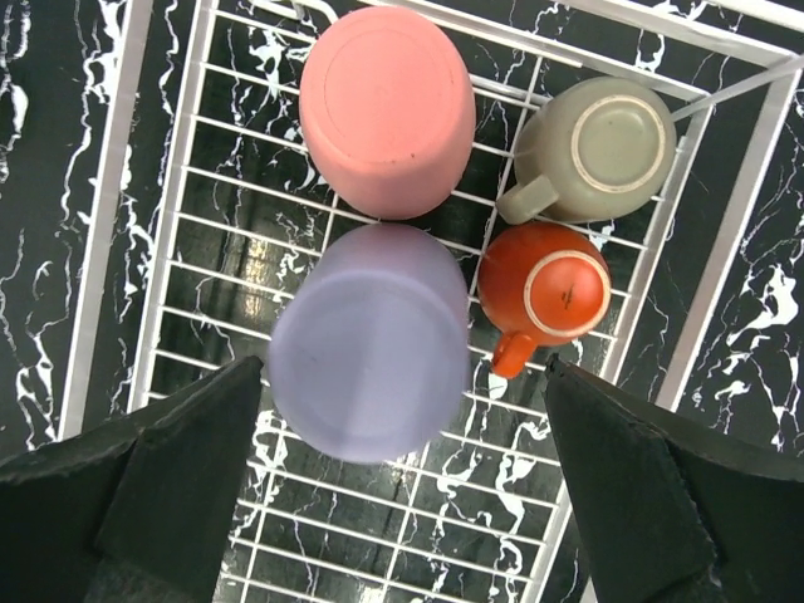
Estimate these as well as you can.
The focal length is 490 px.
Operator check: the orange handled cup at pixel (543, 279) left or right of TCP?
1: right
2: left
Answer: 1
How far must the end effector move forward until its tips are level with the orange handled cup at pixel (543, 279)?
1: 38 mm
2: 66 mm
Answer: 2
